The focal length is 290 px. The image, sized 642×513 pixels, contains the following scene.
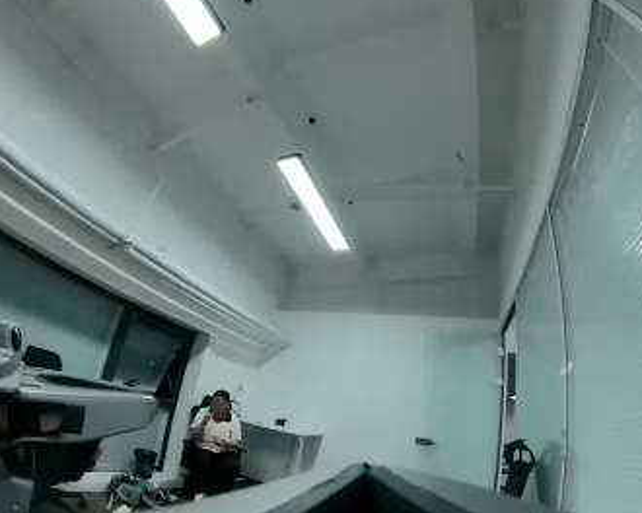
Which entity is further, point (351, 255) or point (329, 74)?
point (351, 255)

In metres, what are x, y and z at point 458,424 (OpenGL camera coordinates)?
(1.467, -1.809, -2.602)

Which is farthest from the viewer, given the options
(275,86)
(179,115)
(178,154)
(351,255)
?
(351,255)

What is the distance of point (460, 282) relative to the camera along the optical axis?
143.01 inches

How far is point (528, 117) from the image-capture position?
1.832 metres

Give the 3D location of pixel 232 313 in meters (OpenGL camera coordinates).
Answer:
(-1.009, -0.618, -3.290)

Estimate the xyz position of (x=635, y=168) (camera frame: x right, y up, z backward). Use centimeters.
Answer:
(87.8, 32.5, -57.5)

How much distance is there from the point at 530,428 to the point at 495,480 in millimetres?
1528

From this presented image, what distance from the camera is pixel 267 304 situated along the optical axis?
14.221 ft

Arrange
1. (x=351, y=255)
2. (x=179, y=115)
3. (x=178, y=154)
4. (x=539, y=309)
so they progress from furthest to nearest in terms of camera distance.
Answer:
(x=351, y=255) > (x=178, y=154) > (x=179, y=115) > (x=539, y=309)

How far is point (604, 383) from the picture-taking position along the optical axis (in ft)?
2.048

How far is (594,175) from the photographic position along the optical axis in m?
0.864

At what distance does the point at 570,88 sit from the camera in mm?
1000

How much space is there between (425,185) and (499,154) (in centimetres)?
79.5

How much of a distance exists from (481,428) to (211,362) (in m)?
3.268

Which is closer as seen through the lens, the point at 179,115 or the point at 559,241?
the point at 559,241

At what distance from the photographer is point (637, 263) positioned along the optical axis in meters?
0.551

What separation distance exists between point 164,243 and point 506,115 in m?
3.412

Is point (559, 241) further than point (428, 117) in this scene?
No

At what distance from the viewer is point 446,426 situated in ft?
8.674

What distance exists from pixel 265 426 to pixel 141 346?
5.478 feet

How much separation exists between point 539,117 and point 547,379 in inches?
64.53

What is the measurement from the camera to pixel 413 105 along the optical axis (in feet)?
7.769
